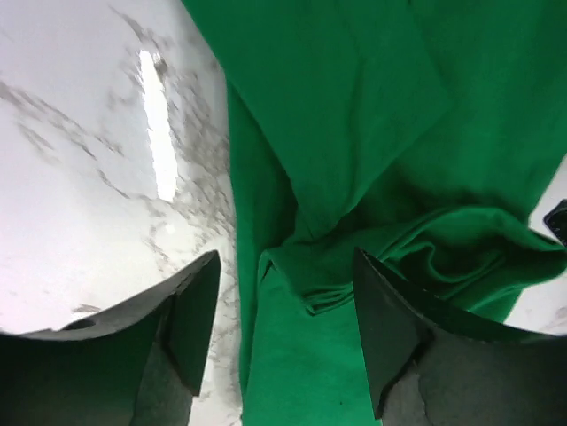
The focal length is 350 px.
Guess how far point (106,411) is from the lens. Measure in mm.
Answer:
The estimated depth of point (106,411) from the camera is 63 millimetres.
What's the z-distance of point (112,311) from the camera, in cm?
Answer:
Point (112,311) appears at a camera distance of 8.5 centimetres.
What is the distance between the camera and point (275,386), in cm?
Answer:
In camera coordinates, point (275,386) has a depth of 20.8 centimetres.
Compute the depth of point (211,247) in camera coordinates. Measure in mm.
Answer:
Measured from the camera, point (211,247) is 182 millimetres away.
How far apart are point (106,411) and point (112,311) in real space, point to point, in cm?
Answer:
From point (106,411) to point (112,311) it is 2.7 centimetres.
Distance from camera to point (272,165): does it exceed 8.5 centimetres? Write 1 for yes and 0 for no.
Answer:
1
